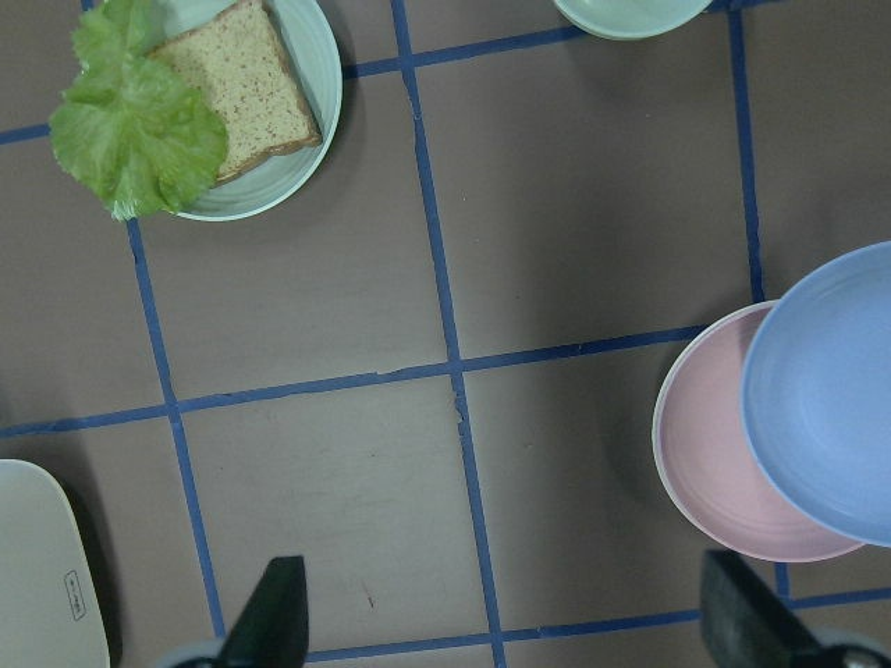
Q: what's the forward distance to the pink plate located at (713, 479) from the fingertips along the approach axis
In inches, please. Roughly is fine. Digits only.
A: 14
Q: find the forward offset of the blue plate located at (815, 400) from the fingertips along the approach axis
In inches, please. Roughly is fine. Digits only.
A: 14
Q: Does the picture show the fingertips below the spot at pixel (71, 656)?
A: no
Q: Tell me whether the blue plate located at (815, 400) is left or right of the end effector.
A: right
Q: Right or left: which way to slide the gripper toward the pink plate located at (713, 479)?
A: right
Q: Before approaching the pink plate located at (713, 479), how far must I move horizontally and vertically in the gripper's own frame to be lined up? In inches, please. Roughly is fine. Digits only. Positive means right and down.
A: 8, 4
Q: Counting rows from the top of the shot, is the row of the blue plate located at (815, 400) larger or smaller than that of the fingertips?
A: smaller
